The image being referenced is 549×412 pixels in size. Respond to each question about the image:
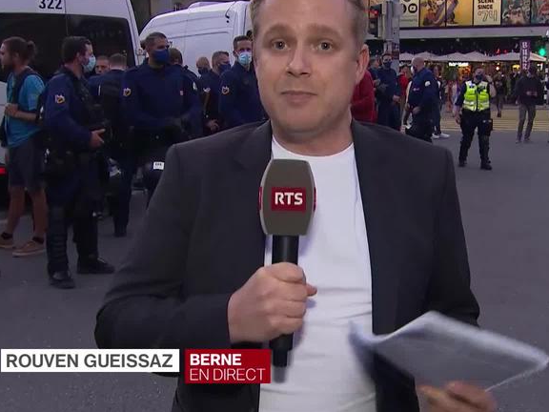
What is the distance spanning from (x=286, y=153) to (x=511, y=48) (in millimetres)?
40791

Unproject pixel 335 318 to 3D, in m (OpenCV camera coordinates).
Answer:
(0.13, 0.24, 1.46)

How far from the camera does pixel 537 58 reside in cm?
3480

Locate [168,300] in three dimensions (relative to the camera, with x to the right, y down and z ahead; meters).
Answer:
(-0.22, 0.20, 1.47)

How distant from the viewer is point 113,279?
1.51 meters

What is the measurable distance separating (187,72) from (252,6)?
5988mm

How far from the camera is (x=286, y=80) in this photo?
1469 mm

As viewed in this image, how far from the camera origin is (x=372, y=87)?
326 inches

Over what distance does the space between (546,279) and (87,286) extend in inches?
150

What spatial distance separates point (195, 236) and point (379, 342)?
0.44m

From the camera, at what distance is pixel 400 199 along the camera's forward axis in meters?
1.54

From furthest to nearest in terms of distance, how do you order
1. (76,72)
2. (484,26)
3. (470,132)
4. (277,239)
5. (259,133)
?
(484,26), (470,132), (76,72), (259,133), (277,239)

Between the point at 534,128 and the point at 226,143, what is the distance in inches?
801

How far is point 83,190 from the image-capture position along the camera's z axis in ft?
19.5

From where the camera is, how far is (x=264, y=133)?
62.7 inches

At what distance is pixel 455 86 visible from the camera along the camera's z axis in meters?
26.2

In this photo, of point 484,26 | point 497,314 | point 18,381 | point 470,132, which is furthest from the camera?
point 484,26

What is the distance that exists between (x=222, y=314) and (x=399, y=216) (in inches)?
17.9

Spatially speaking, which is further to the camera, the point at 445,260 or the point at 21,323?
the point at 21,323

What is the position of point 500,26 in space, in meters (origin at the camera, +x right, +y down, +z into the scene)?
(12.81, -10.17, 38.32)

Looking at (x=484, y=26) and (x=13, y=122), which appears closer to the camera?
(x=13, y=122)

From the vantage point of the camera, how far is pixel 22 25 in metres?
8.50
